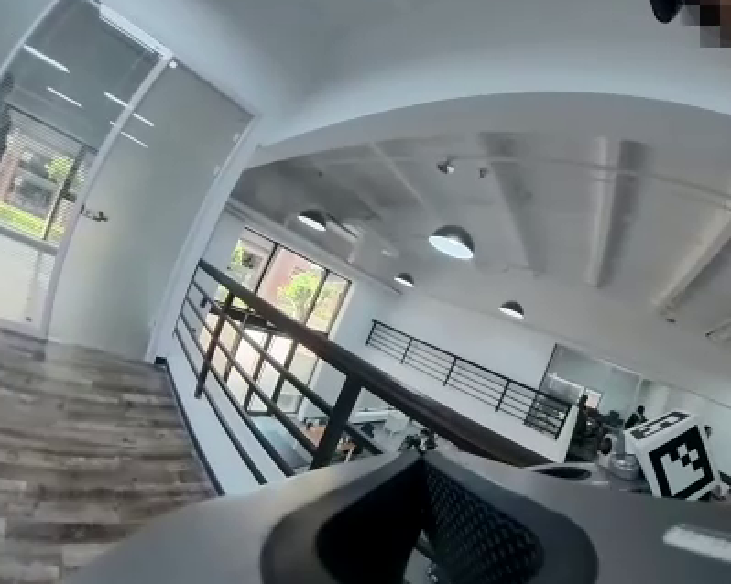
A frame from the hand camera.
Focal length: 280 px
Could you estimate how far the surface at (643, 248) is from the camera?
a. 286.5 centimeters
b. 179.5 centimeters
a. 286.5 centimeters
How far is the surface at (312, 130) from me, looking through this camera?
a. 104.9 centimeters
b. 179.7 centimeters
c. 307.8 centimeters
b. 179.7 centimeters
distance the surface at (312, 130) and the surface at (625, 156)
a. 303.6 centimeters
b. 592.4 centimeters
a. 303.6 centimeters
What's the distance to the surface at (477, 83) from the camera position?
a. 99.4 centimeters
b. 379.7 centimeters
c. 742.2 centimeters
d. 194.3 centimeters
a. 99.4 centimeters
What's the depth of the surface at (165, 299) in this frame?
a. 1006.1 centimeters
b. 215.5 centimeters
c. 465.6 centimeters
b. 215.5 centimeters
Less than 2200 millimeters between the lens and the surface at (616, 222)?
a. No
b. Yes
a. No
